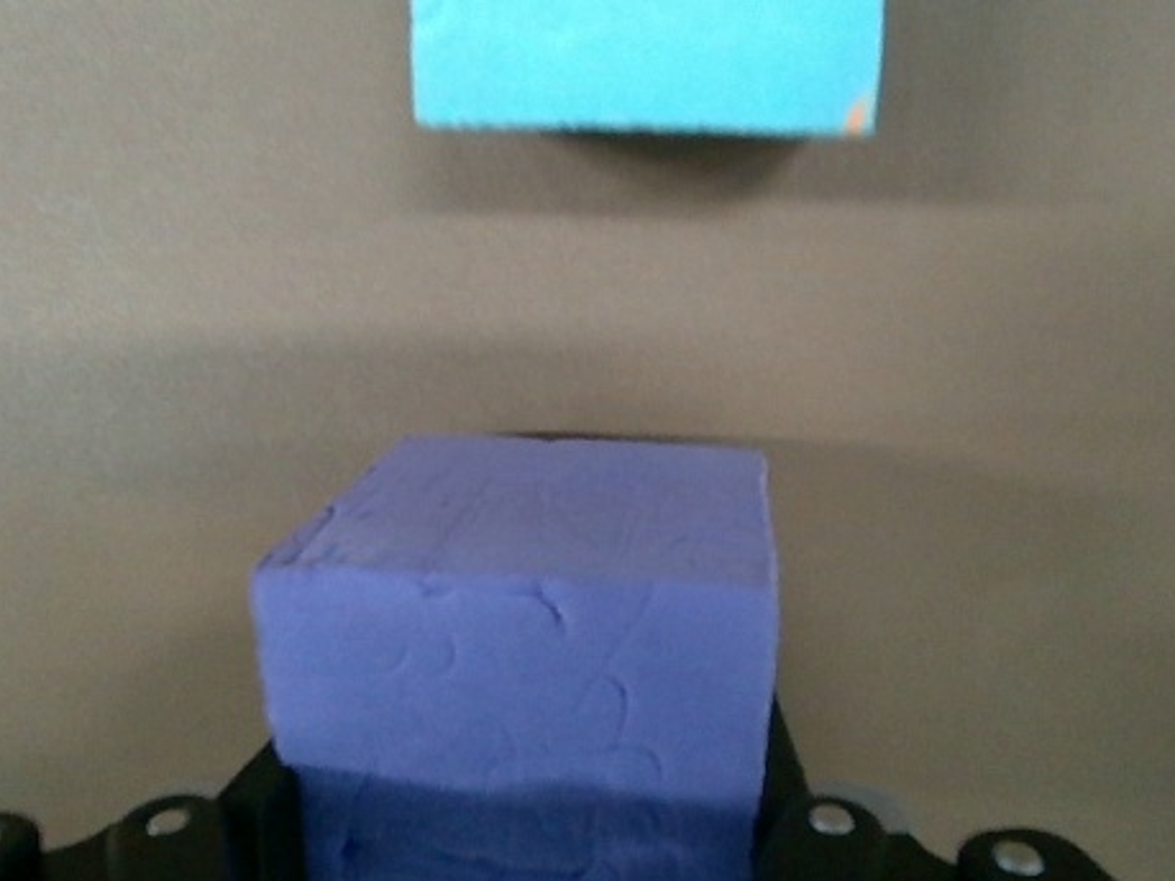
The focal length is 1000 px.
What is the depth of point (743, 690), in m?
0.110
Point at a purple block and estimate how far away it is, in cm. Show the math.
Position in the image: (515, 644)
Edges: (270, 710), (766, 710)
Size in pixels = 766 - 270 = 496 px
True size: about 5.9 cm
Depth = focal length * true size / size in pixels = 1000 * 5.9 / 496 = 11.9 cm
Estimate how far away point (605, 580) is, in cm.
10.8
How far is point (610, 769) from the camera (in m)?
0.113
